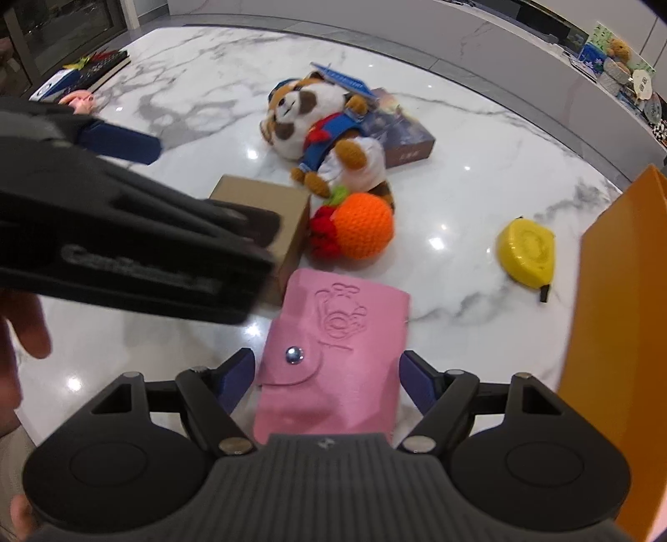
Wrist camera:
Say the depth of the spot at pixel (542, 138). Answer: 28.5 centimeters
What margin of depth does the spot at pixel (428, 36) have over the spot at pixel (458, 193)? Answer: 80.0 centimeters
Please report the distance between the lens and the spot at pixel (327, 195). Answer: 18.5 centimeters
